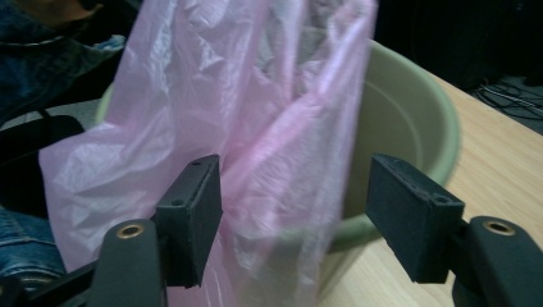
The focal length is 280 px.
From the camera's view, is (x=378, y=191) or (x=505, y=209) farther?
(x=505, y=209)

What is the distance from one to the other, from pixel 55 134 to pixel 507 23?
6.125ft

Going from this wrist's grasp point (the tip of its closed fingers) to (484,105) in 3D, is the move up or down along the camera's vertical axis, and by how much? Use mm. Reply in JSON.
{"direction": "up", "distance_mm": 96}

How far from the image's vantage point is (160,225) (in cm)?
6.6

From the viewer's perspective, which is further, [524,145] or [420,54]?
[420,54]

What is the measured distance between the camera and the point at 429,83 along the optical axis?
185 millimetres

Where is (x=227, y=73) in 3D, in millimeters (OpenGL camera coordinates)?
(-20, 36, -125)

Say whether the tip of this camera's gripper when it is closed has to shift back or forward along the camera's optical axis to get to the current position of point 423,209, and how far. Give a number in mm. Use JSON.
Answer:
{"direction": "back", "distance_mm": 43}

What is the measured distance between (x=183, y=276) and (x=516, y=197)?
1.496 feet

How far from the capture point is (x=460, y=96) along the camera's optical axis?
533 millimetres

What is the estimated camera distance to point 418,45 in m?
1.546

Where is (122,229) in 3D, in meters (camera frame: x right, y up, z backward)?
(-0.034, -0.017, -0.063)

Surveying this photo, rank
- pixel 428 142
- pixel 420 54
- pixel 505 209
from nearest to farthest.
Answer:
1. pixel 428 142
2. pixel 505 209
3. pixel 420 54

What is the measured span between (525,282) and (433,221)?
20 millimetres

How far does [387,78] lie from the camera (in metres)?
0.222

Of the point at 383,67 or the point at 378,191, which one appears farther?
the point at 383,67

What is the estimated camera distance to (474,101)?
1.714 ft

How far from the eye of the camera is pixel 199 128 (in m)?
0.115

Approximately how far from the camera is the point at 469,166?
1.318 ft

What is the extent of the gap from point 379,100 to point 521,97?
6.723 feet

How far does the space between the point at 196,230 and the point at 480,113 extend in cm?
58.9

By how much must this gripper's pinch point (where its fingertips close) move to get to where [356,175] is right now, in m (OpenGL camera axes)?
(0.074, -0.015, -0.158)

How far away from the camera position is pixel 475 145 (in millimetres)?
436

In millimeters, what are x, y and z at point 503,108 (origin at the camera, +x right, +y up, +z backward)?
(1353, 263, -1604)

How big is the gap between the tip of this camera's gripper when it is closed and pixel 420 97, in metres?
0.130

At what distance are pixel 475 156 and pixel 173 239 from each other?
0.484 m

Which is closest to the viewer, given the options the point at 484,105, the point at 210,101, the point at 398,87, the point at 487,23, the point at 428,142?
the point at 210,101
